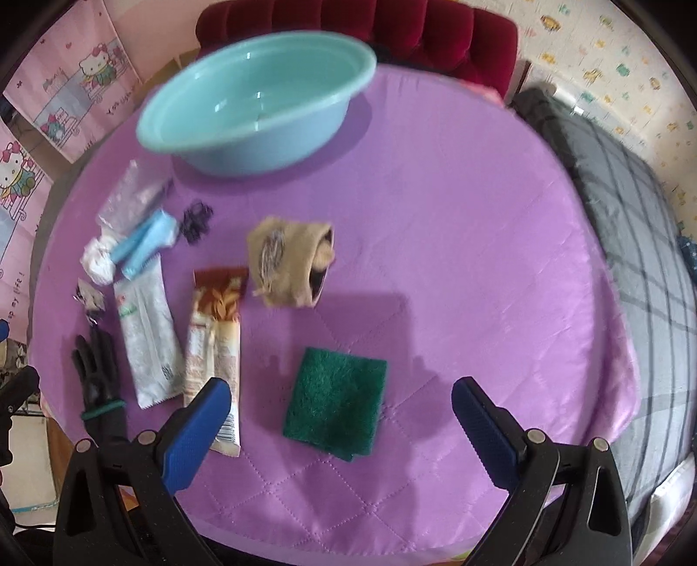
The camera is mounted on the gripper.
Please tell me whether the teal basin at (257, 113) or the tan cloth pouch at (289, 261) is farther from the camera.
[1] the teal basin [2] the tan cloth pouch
[1] the teal basin
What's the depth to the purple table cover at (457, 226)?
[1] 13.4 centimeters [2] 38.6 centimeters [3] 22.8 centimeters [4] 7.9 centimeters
[3] 22.8 centimeters
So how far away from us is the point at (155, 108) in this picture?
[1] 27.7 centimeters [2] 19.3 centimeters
[2] 19.3 centimeters
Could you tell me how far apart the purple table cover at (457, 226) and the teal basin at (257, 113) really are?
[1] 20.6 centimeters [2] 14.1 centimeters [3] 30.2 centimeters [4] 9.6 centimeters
[3] 30.2 centimeters
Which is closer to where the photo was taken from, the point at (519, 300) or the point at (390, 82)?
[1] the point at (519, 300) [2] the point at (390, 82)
[1] the point at (519, 300)
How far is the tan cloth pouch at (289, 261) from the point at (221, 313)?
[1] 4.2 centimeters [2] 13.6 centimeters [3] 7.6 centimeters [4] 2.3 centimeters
[3] 7.6 centimeters
